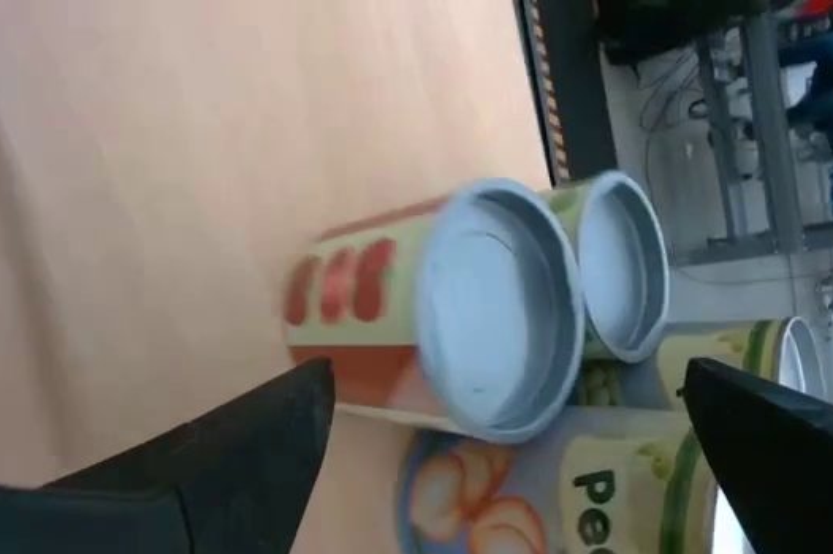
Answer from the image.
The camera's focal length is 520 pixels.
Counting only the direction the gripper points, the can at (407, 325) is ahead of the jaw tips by 0.7 cm.
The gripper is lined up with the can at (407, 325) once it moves 2.4 cm left and 0.8 cm up.
